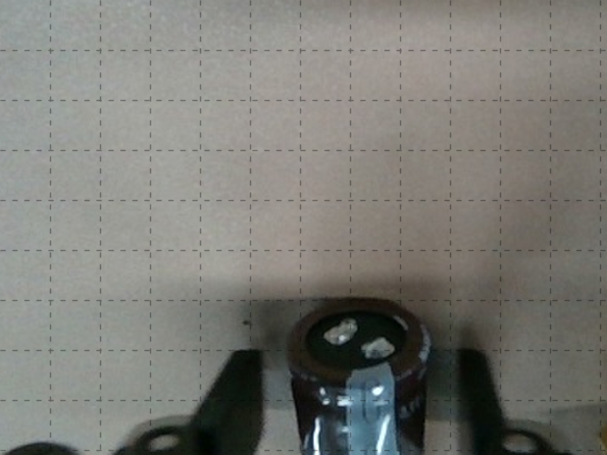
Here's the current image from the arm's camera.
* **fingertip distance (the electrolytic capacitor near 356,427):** 4 centimeters.
